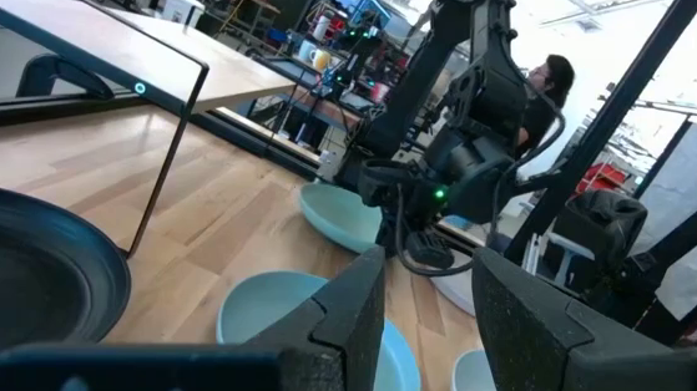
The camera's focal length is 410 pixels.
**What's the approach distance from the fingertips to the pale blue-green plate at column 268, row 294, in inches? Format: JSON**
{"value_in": 9.3}

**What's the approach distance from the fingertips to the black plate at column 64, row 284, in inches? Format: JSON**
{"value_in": 5.7}

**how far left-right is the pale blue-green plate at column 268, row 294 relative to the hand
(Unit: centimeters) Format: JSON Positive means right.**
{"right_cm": -13.6}

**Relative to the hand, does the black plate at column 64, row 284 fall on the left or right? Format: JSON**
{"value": "left"}

